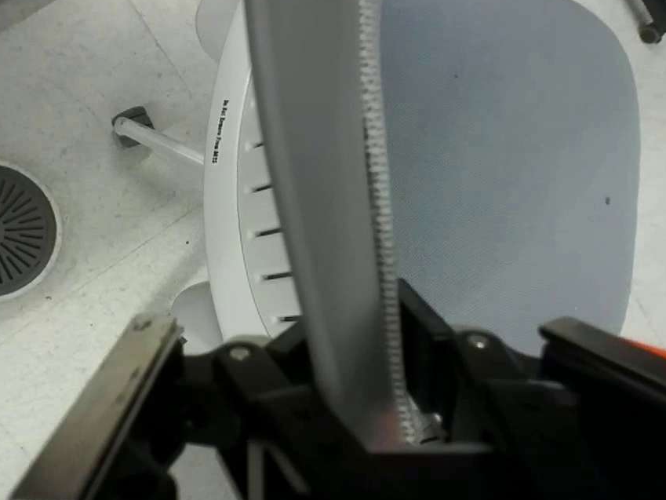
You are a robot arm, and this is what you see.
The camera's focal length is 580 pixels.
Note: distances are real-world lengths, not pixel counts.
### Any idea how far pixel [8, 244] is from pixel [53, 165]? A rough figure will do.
16cm

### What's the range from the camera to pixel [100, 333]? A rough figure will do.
99cm

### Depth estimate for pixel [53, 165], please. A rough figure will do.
97cm

